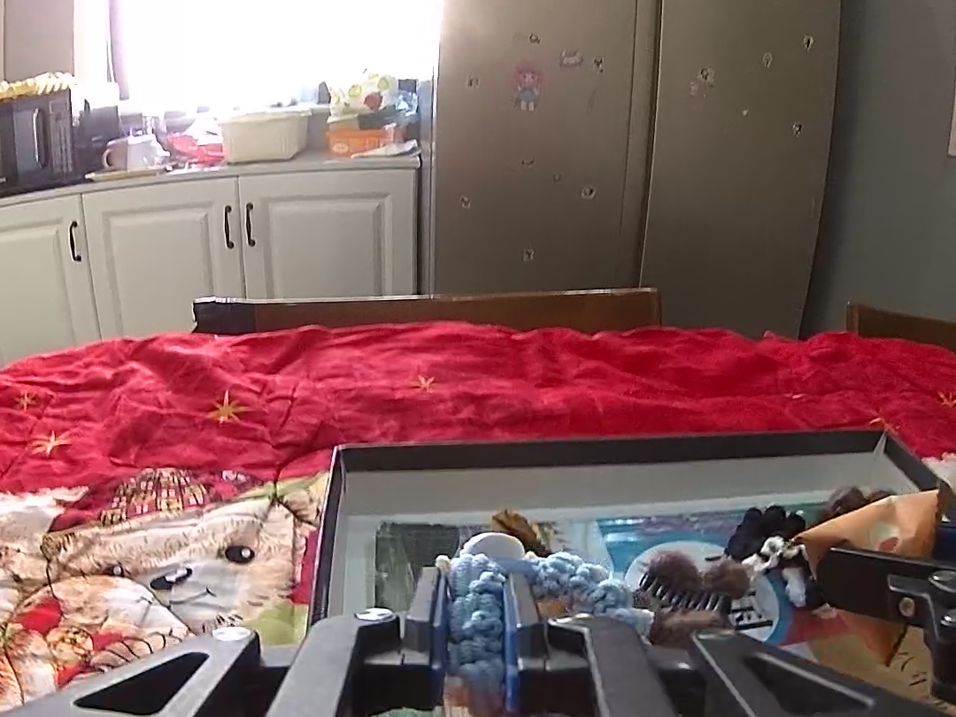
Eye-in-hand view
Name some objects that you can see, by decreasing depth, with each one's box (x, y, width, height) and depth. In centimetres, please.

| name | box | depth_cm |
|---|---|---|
| white cabinet | [239, 167, 177, 131] | 159.9 |
| white cabinet | [82, 176, 162, 161] | 154.3 |
| white mug | [103, 133, 65, 38] | 151.1 |
| brown wooden chair | [194, 289, 467, 46] | 62.0 |
| black shallow box | [312, 429, 631, 191] | 31.5 |

